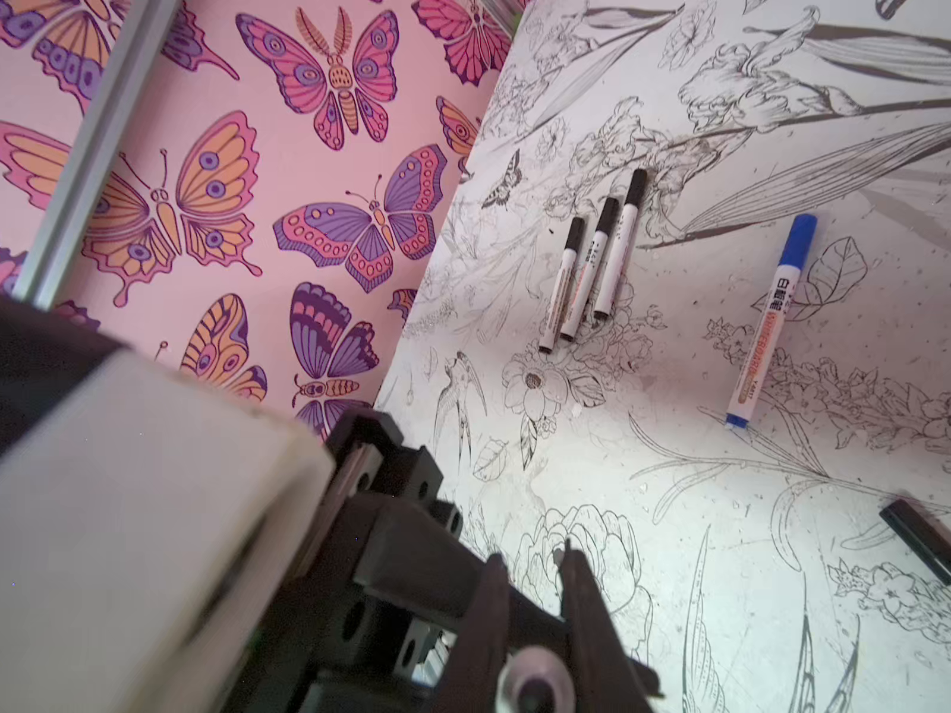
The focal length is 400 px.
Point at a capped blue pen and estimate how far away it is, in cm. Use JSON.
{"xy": [770, 315], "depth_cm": 25.6}
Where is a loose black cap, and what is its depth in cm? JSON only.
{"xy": [928, 550], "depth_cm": 18.4}
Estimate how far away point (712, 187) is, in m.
0.33
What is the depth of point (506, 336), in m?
0.46
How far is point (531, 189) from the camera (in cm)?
50.4
